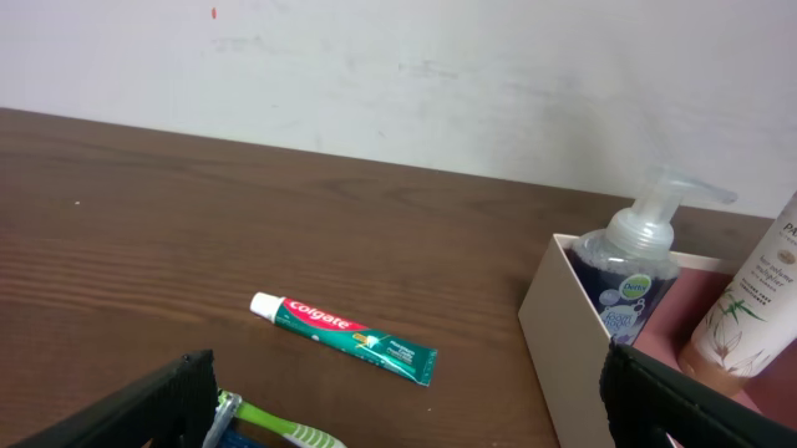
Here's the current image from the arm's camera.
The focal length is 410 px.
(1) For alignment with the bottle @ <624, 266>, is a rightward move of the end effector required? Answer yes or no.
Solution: yes
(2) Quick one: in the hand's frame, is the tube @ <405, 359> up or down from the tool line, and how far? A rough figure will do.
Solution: down 0.15 m
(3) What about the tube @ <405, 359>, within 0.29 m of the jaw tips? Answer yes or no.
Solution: yes
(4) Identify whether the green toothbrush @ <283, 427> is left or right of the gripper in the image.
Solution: left
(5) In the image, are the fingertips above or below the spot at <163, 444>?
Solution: above
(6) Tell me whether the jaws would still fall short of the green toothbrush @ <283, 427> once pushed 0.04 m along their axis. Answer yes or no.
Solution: yes
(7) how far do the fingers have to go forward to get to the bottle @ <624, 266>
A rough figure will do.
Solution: 0.17 m
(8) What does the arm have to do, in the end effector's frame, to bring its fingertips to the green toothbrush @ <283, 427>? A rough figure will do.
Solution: left 0.07 m, down 0.14 m, forward 0.09 m
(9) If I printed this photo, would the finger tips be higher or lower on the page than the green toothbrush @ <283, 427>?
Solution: higher
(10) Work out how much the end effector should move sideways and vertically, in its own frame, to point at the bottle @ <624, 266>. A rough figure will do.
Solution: right 0.16 m, down 0.08 m
